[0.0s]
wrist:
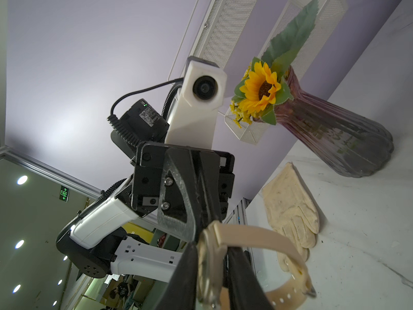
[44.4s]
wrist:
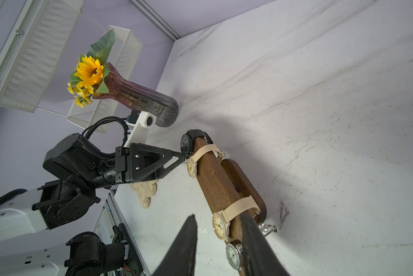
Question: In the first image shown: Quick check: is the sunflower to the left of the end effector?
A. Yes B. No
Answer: B.

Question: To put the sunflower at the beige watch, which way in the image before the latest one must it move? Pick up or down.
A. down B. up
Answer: A.

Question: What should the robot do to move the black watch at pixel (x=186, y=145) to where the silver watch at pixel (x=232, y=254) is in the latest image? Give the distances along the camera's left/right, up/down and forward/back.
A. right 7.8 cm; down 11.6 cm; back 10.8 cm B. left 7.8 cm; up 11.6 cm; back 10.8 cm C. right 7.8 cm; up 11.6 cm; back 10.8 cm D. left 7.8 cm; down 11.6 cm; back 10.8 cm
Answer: A.

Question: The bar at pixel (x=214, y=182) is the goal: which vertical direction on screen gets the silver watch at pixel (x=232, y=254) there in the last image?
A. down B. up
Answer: B.

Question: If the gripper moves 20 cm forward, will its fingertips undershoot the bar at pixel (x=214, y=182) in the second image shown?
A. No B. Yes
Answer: A.

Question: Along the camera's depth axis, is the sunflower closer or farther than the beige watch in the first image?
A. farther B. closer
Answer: A.

